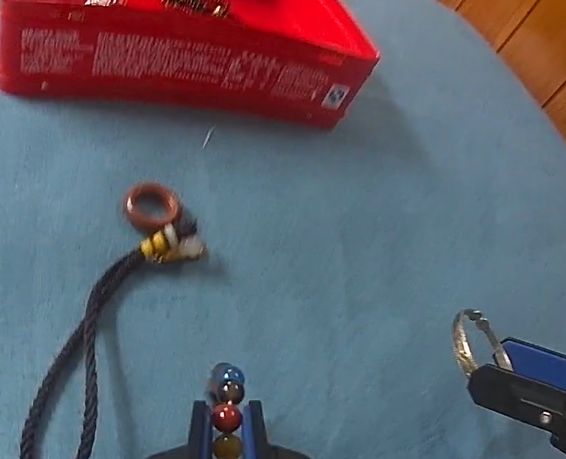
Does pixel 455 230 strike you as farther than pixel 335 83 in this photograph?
Yes

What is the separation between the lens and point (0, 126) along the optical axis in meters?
0.22

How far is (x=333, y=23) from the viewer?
0.36 m

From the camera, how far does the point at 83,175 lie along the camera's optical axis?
22.0 cm

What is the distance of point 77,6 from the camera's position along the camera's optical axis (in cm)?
20.6

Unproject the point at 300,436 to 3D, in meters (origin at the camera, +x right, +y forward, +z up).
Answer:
(0.010, 0.190, -0.092)

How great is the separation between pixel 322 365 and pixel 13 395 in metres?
0.14

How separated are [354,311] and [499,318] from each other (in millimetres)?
140

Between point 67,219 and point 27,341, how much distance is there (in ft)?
0.21

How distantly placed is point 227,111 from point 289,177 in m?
0.06

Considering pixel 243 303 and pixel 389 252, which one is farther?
pixel 389 252

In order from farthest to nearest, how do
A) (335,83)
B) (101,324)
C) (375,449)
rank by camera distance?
1. (335,83)
2. (375,449)
3. (101,324)

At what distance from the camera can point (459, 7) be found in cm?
200.1

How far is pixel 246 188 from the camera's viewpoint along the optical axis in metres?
0.27

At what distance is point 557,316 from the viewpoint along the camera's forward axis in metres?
0.36

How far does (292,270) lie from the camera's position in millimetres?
243

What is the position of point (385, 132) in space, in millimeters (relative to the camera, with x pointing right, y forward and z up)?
(87, 378, 84)

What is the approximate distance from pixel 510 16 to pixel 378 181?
1.98 metres

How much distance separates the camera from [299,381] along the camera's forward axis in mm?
206

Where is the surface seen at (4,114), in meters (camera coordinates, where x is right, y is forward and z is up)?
(-0.156, 0.222, 0.073)

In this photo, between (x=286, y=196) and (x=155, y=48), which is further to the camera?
(x=286, y=196)

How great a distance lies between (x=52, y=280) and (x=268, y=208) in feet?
0.42

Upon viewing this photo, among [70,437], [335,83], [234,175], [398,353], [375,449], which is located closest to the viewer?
[70,437]
